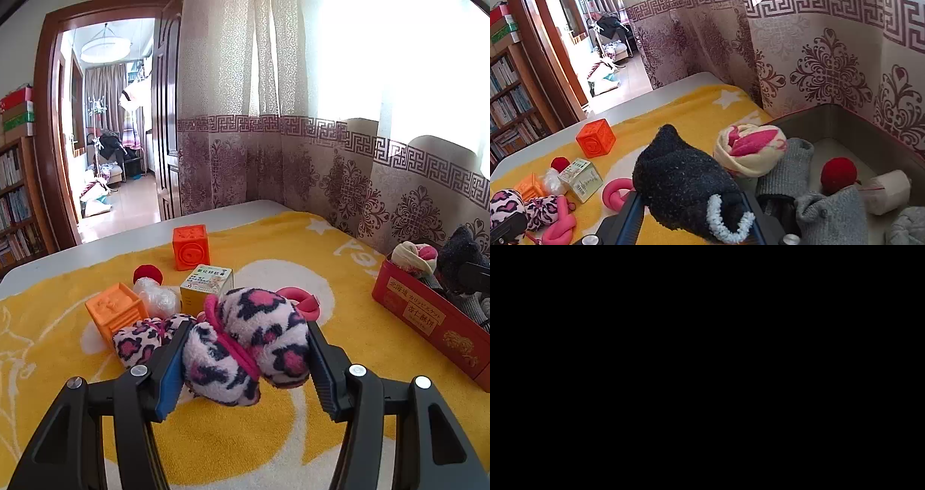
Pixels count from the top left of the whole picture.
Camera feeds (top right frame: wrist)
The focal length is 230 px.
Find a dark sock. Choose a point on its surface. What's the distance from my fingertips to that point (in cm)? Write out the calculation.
Where the fingertips would meet: at (691, 201), depth ~ 12.9 cm
Dark sock: at (683, 181), depth ~ 10.6 cm
Ahead = object depth - fingertip depth = 10.6 - 12.9 = -2.3 cm
Right of the fingertips ~ -0.4 cm
Down from the fingertips ~ -1.6 cm
Straight-line distance = sqrt(ahead**2 + right**2 + down**2) = sqrt((-2.3)**2 + (-0.4)**2 + (-1.6)**2) = 2.8 cm
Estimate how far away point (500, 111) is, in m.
1.336
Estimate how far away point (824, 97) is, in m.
0.317
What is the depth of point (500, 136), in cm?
141.5
